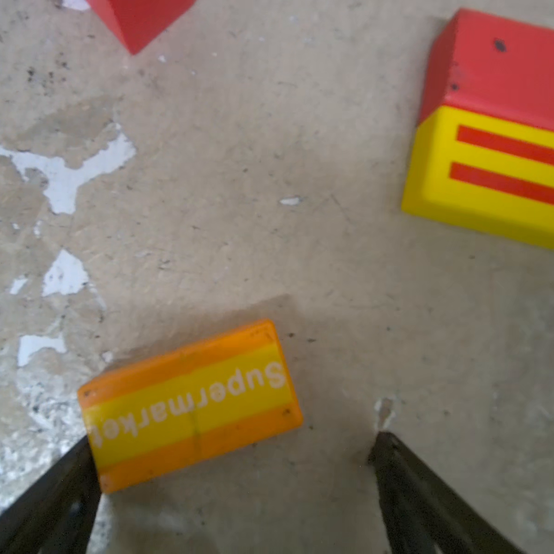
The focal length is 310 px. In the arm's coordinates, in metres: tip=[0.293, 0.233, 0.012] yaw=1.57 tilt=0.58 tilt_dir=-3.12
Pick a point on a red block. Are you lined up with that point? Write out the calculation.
Red block: at (541, 77)
Spot straight below the gripper: (234, 446)
Error right in the picture: about 0.091 m
Error up in the picture: about 0.104 m
Picture right, in the arm's axes = (cos(yaw), sin(yaw)) = (cos(1.57), sin(1.57)) = (0.001, 1.000)
Picture up, in the arm's axes = (-sin(yaw), cos(yaw)) = (-1.000, 0.001)
Move = error right * picture right + error up * picture up = 0.091 * (0.001, 1.000) + 0.104 * (-1.000, 0.001) = (-0.104, 0.091) m
New position = tip + move = (0.293, 0.233) + (-0.104, 0.091) = (0.189, 0.324) m
Length of the move = sqrt((-0.104)^2 + 0.091^2) = 0.138 m
Lined up (within 0.02 m)? 0.138 >= 0.02, so no
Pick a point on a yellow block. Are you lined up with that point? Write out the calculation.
Yellow block: at (178, 408)
Spot straight below the gripper: (234, 446)
Error right in the picture: about -0.015 m
Error up in the picture: about 0.015 m
Picture right, in the arm's axes = (cos(yaw), sin(yaw)) = (cos(1.57), sin(1.57)) = (0.001, 1.000)
Picture up, in the arm's axes = (-sin(yaw), cos(yaw)) = (-1.000, 0.001)
Move = error right * picture right + error up * picture up = -0.015 * (0.001, 1.000) + 0.015 * (-1.000, 0.001) = (-0.015, -0.015) m
New position = tip + move = (0.293, 0.233) + (-0.015, -0.015) = (0.278, 0.218) m
Length of the move = sqrt((-0.015)^2 + (-0.015)^2) = 0.021 m
Lined up (within 0.02 m)? 0.021 >= 0.02, so no
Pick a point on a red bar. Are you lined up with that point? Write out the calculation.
Red bar: at (474, 176)
Spot straight below the gripper: (234, 446)
Error right in the picture: about 0.070 m
Error up in the picture: about 0.076 m
Picture right, in the arm's axes = (cos(yaw), sin(yaw)) = (cos(1.57), sin(1.57)) = (0.001, 1.000)
Picture up, in the arm's axes = (-sin(yaw), cos(yaw)) = (-1.000, 0.001)
Move = error right * picture right + error up * picture up = 0.070 * (0.001, 1.000) + 0.076 * (-1.000, 0.001) = (-0.076, 0.070) m
New position = tip + move = (0.293, 0.233) + (-0.076, 0.070) = (0.217, 0.303) m
Length of the move = sqrt((-0.076)^2 + 0.070^2) = 0.103 m
Lined up (within 0.02 m)? 0.103 >= 0.02, so no
